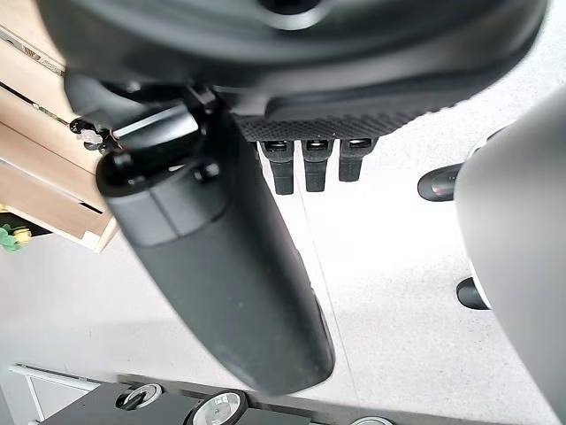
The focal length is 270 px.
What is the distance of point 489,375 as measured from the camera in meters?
0.49

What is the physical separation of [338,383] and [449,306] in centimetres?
28.1

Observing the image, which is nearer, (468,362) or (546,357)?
(546,357)

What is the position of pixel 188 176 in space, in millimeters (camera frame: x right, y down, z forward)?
(-18, -8, 50)

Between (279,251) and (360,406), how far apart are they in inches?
24.90

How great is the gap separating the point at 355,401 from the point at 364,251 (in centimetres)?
31.4

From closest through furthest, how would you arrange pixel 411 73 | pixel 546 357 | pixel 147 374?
pixel 411 73, pixel 546 357, pixel 147 374

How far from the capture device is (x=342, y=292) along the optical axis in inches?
23.24

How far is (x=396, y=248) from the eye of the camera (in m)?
0.58

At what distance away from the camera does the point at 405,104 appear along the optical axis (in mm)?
57

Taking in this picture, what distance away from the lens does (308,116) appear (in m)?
0.06

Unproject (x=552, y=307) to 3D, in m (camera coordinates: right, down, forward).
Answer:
(0.146, 0.048, 0.141)

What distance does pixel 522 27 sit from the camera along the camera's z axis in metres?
0.04

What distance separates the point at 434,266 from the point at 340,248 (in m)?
0.19

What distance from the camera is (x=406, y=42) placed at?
0.04 meters

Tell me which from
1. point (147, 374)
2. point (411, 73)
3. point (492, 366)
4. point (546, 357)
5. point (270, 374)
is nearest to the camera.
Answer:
point (411, 73)

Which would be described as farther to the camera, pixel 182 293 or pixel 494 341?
pixel 494 341

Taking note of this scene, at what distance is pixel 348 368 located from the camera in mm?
564

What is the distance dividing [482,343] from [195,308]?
2.101 ft

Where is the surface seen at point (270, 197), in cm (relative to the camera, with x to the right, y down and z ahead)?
(-0.3, -0.5, 6.6)

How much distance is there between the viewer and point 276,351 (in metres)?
0.07

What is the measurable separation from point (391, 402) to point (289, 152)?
23.59 inches

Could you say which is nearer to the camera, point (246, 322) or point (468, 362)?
point (246, 322)
